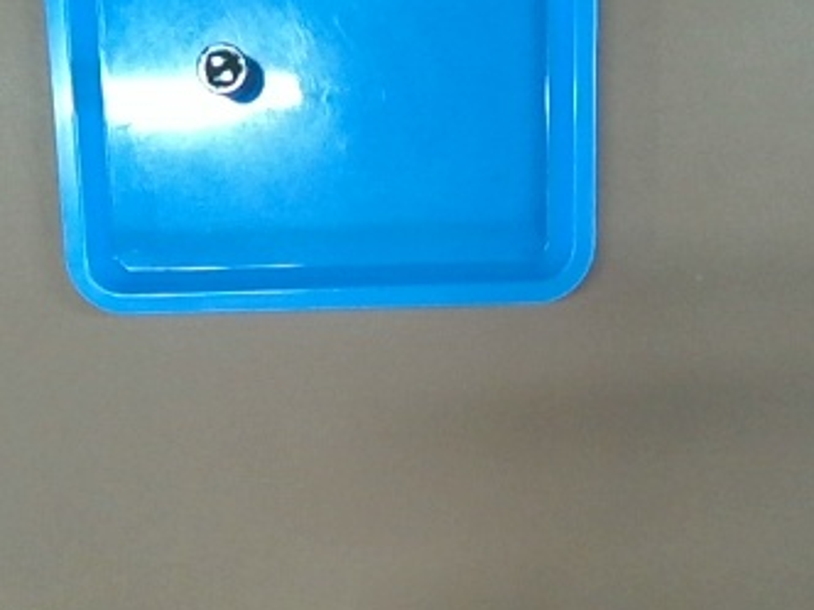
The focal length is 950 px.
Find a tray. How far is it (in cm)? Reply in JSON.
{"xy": [319, 295], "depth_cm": 61.1}
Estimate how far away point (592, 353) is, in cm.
64.1
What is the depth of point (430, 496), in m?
0.65
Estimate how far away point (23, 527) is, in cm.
64.9
